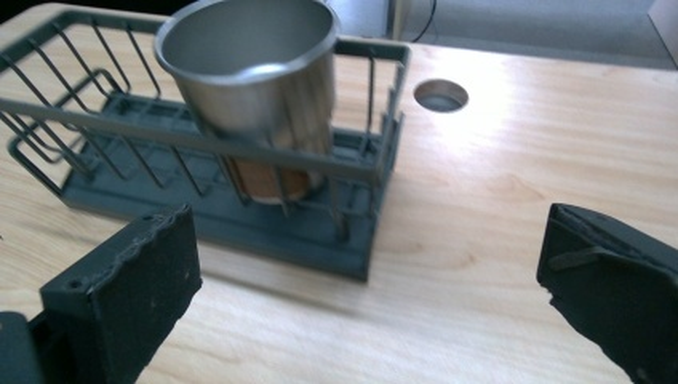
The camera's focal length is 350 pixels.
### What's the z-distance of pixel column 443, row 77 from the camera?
33.5 centimeters.

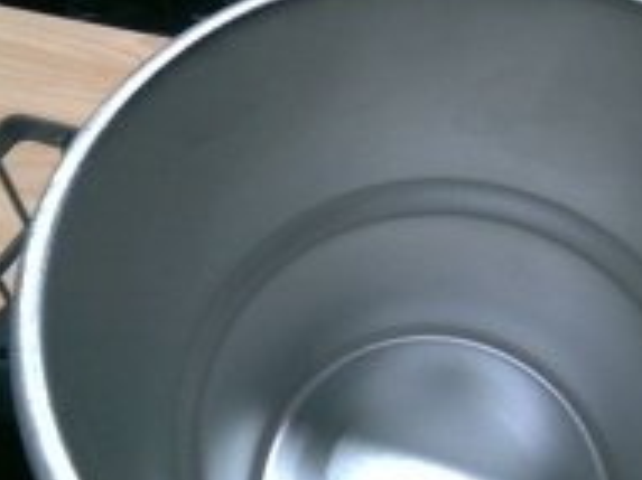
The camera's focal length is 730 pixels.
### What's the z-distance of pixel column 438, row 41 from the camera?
8.0 centimeters.

